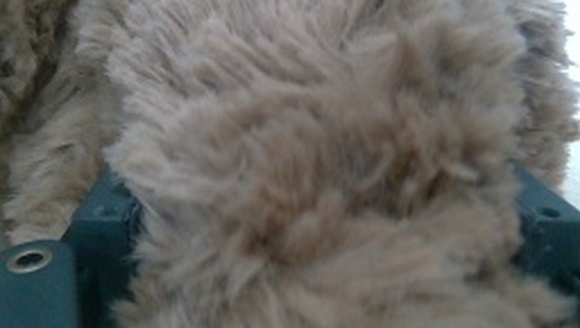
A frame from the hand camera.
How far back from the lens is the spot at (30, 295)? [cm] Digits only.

6.3

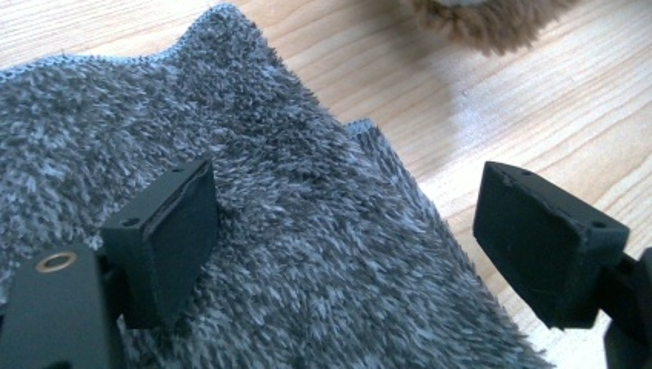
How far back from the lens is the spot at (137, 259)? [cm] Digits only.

6.5

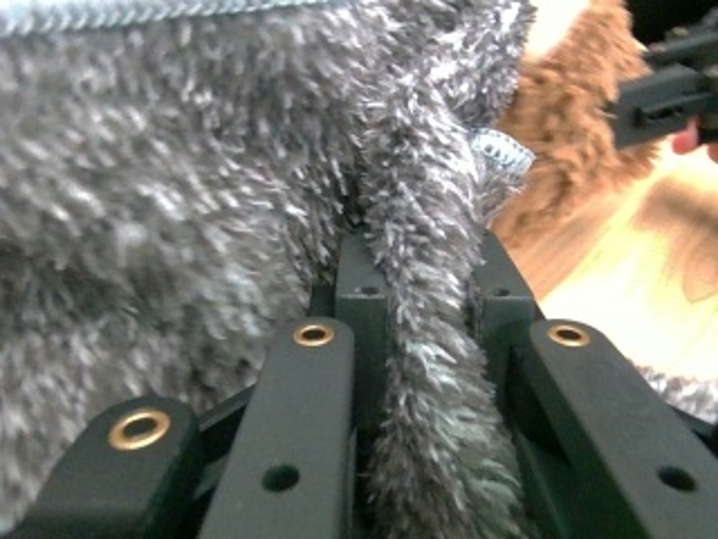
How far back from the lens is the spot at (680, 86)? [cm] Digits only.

17.5

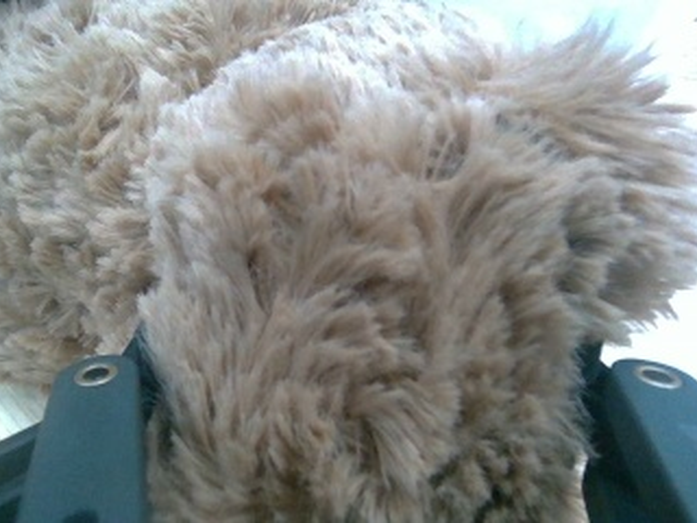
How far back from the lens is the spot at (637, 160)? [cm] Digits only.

7.7

